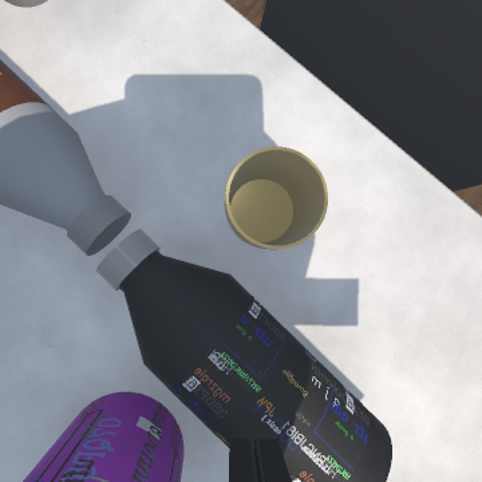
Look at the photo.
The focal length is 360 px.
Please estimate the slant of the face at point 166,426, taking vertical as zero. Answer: 0°
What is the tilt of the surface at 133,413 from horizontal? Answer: 90°
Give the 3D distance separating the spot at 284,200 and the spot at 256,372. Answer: 10.0 centimetres
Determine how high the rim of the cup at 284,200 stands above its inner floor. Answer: 4.8 centimetres
